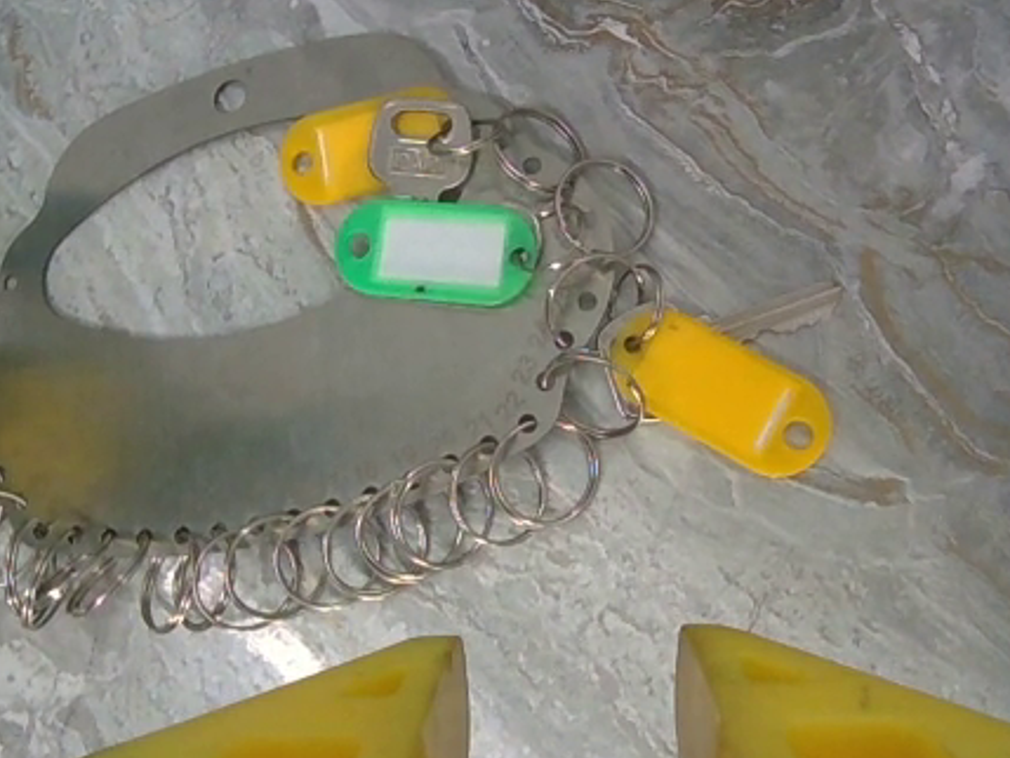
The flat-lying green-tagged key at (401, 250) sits 207 millimeters from the camera.
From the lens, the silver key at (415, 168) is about 216 millimeters away.
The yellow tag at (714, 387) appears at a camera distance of 192 millimeters.
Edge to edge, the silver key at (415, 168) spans 24 millimeters.
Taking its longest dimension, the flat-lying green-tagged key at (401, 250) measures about 48 millimeters.
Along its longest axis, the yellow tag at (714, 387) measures 49 millimeters.
